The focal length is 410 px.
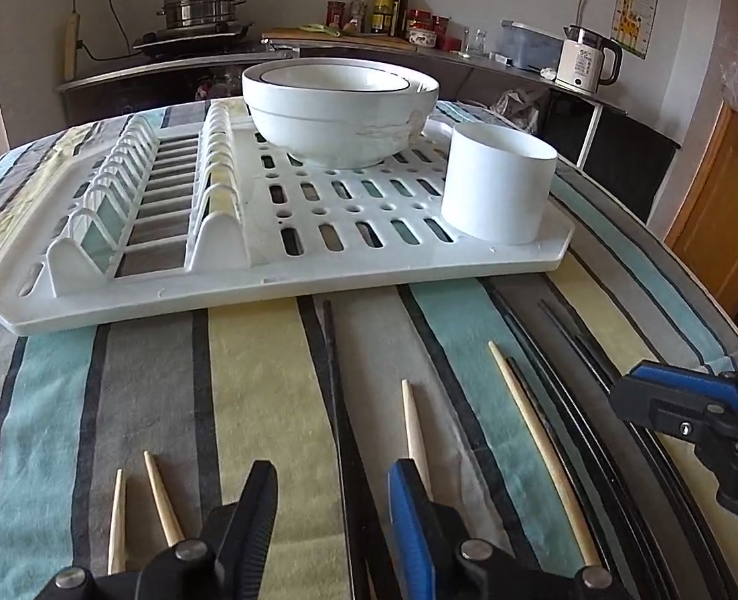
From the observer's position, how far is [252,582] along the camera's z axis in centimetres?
6.8

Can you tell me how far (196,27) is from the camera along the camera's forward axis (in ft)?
3.105

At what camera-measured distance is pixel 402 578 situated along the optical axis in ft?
0.359

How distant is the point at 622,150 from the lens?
1.493 m

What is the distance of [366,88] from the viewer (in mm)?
331

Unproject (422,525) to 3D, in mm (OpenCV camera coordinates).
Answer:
(13, 48, 79)

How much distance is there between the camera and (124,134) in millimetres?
298

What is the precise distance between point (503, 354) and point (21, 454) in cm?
22.3

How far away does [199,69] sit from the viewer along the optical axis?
3.595 ft

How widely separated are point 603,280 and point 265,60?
1.077 metres

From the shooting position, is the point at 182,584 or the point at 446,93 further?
the point at 446,93

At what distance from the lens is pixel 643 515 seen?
13.2cm

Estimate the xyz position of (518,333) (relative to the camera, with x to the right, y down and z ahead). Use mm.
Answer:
(78, 15, 203)

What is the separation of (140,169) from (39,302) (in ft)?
0.548

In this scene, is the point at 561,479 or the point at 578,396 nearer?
the point at 561,479

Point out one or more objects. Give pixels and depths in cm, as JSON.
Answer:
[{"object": "black chopstick", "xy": [337, 388], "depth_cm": 16.4}, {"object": "wooden chopstick", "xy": [414, 421], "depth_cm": 15.3}, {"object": "white cup", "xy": [498, 183], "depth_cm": 22.3}, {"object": "drying rack", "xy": [270, 287], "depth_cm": 18.4}]

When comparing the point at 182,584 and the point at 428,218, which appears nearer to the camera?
the point at 182,584

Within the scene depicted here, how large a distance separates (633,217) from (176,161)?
451mm
